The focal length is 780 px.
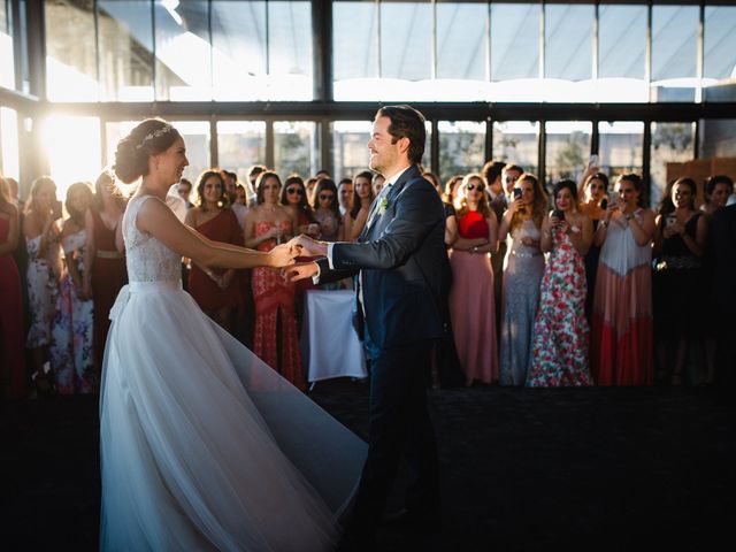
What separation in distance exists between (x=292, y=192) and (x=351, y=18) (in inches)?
217

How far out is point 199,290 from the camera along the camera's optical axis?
674 centimetres

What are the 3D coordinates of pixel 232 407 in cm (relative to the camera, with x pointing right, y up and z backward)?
(-54, -53, -314)

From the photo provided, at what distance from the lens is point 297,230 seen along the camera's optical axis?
6949mm

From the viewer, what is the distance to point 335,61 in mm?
11492

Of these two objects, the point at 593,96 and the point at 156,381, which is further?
the point at 593,96

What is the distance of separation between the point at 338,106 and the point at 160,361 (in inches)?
341

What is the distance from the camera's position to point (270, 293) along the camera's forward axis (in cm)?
669

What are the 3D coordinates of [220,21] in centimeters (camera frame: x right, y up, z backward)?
(-216, 372, -1145)

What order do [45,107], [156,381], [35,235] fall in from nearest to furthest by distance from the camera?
1. [156,381]
2. [35,235]
3. [45,107]

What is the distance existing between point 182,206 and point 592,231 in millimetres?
3842

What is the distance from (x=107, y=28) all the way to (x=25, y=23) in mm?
1117

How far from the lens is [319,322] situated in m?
6.81

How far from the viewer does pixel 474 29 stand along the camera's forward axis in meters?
11.6

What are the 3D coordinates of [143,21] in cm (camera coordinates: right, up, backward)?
(-329, 373, -1150)

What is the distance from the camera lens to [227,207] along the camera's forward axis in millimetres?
6820

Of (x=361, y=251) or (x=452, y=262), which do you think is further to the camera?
(x=452, y=262)

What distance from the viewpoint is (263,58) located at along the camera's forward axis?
1140 cm

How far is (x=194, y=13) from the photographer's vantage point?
37.7 ft

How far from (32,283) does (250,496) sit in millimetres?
4448

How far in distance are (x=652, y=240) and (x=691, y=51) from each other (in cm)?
592

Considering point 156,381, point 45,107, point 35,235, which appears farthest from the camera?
point 45,107
